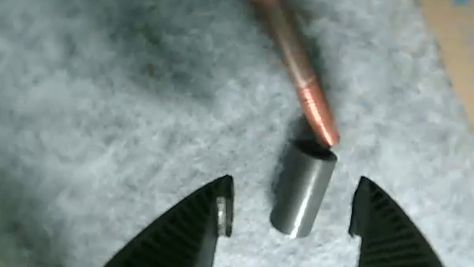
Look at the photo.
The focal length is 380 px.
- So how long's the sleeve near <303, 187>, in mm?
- Around 38 mm long.
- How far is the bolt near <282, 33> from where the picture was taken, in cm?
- The depth is 13 cm.
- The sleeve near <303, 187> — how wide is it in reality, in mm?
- It's about 20 mm across.
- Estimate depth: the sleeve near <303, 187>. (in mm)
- 146 mm.
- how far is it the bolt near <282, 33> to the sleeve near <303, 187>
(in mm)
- Approximately 59 mm.
